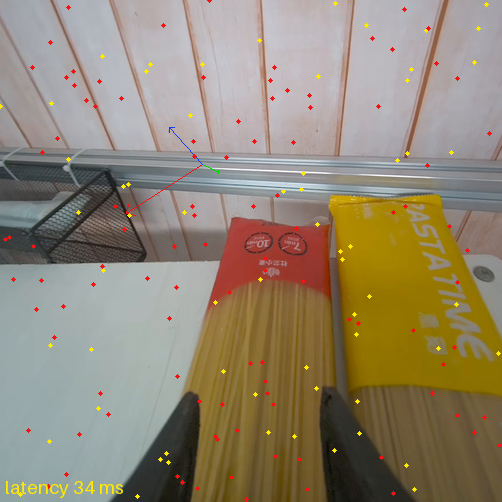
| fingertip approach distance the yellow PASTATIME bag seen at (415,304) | 2.5 inches |
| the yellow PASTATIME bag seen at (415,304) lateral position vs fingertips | right 3.7 inches |
